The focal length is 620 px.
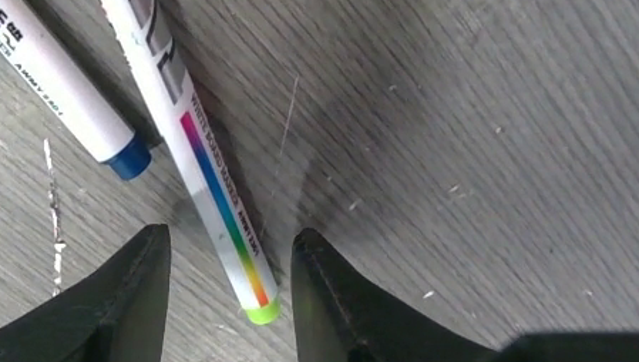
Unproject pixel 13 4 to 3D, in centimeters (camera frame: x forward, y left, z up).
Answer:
(10.8, 5.7, 3.3)

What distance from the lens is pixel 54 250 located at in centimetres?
16.1

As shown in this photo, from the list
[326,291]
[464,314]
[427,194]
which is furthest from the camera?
[464,314]

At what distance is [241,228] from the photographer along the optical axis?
0.458 feet

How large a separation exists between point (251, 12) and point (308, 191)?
0.04 m

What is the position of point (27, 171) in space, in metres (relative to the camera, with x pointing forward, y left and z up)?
(0.144, 0.072, 0.002)

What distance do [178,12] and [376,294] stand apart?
2.54 inches

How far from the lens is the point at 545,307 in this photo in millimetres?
162

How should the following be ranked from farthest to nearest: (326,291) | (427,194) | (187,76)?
1. (427,194)
2. (187,76)
3. (326,291)

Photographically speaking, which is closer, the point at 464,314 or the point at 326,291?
the point at 326,291

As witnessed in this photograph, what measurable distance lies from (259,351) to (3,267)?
0.08m

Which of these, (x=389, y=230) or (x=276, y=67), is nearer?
(x=276, y=67)

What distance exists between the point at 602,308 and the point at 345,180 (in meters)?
0.07

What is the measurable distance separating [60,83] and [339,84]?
56 millimetres

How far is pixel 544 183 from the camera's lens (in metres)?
0.14

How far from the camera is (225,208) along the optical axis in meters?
0.14

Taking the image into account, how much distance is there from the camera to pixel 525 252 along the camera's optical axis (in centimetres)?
15.1

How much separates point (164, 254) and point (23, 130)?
0.150 ft

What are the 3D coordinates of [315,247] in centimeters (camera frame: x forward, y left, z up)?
(12.3, 0.1, -1.3)

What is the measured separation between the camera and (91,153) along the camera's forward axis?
0.13 meters

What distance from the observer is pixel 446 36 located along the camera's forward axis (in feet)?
0.39

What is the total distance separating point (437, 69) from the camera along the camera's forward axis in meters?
0.12

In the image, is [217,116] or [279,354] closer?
[217,116]
